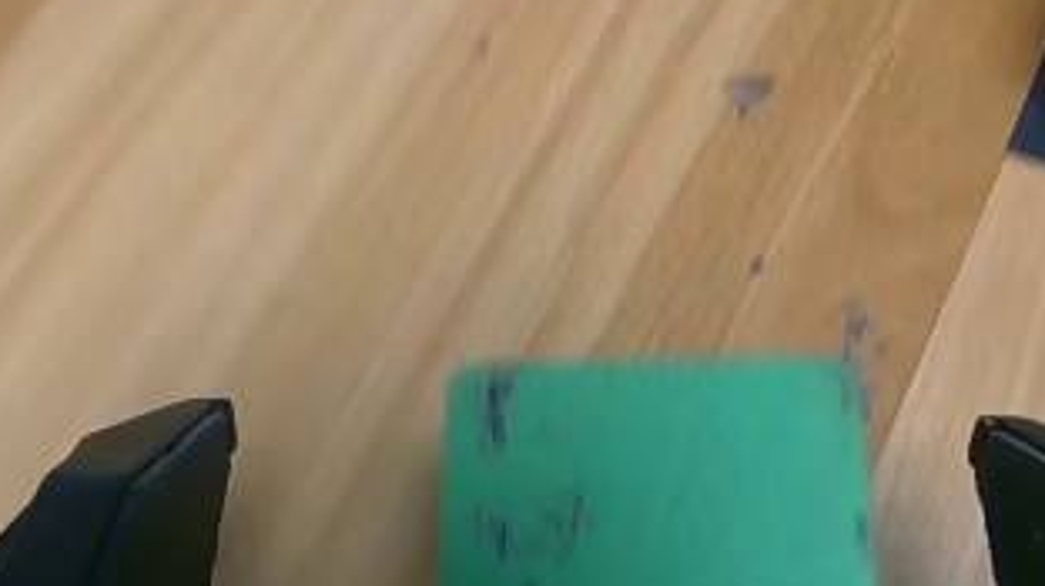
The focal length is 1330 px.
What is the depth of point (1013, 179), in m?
0.173
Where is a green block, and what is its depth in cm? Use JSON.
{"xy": [661, 567], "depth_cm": 11.8}
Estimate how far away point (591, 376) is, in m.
0.126
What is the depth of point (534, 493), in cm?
12.2
